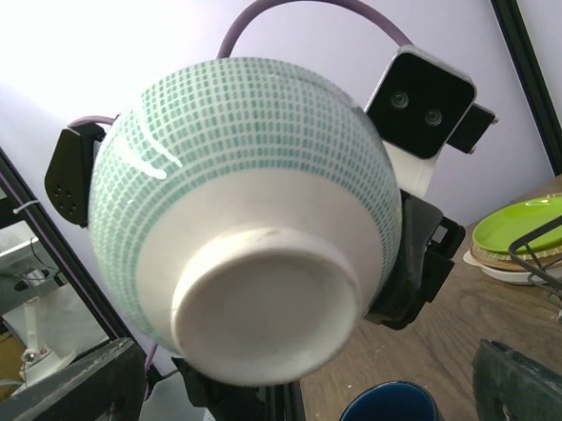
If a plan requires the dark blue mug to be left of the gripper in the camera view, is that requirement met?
no
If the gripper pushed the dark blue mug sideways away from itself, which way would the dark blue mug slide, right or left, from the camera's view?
right
